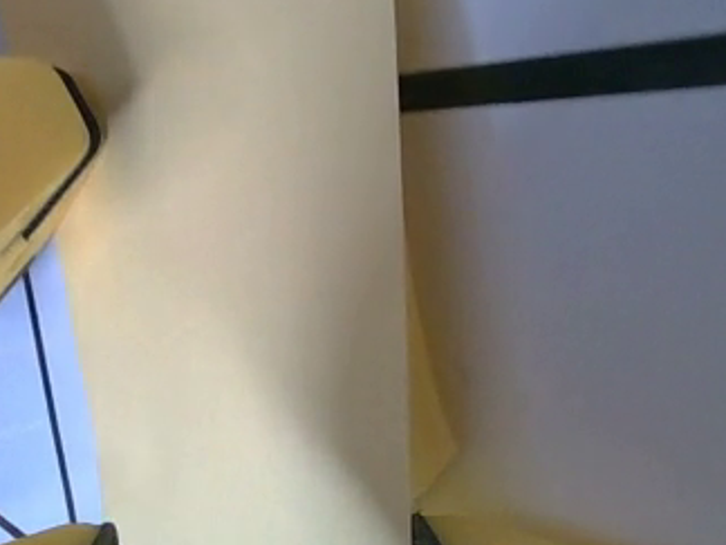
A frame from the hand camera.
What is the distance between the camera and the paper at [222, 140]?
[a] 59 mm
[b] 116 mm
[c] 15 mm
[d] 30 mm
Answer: [b]
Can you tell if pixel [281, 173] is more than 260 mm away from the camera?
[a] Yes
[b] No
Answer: [b]
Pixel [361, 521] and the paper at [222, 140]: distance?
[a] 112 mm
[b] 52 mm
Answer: [b]
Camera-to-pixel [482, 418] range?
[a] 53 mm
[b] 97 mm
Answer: [b]
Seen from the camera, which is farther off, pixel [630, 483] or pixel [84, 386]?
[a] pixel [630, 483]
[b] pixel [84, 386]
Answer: [b]
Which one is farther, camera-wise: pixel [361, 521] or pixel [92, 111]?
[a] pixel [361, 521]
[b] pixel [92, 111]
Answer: [b]
